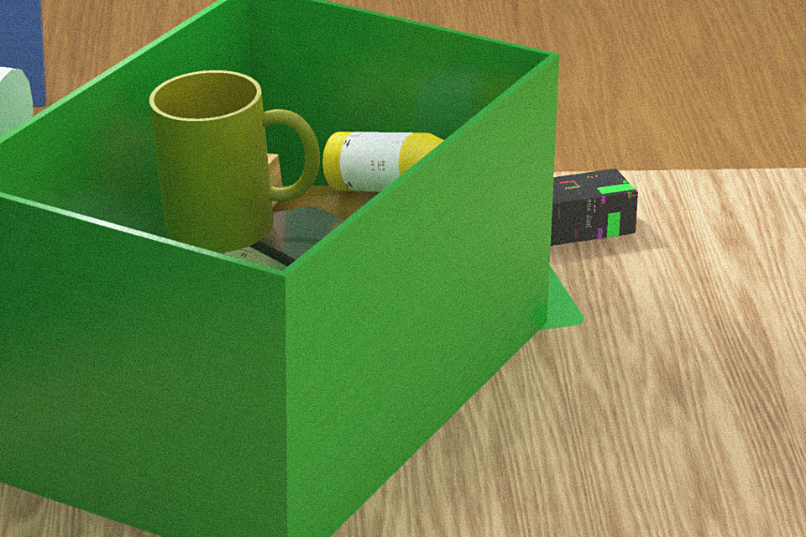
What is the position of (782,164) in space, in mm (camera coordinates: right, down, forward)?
(572, -157, 3942)

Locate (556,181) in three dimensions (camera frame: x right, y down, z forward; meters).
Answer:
(0.122, -0.069, 2.080)

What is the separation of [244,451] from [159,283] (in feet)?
0.394

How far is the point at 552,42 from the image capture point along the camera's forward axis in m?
4.333

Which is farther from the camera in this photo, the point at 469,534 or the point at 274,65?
the point at 274,65

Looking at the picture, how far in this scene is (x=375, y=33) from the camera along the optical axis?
1917 millimetres

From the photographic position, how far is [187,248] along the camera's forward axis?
5.209ft

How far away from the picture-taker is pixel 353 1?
4.475 metres

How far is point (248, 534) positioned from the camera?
1664 mm

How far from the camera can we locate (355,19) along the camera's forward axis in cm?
192.0

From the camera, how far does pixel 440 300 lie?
1772mm

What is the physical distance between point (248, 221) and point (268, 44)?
20.9cm

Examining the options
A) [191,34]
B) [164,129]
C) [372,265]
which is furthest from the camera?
[191,34]

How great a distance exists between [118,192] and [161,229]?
75 millimetres

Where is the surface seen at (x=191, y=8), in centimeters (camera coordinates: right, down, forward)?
(-35.9, -44.1, 443.5)

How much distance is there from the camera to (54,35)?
4327 mm

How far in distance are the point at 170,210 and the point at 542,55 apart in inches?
11.28

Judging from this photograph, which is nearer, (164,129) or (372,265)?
(372,265)

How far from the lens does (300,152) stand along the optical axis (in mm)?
1997

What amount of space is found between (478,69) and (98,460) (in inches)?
16.25

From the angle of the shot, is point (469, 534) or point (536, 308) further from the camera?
point (536, 308)

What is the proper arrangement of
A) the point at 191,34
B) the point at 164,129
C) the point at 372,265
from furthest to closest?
the point at 191,34 → the point at 164,129 → the point at 372,265

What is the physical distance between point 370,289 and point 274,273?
0.121 metres
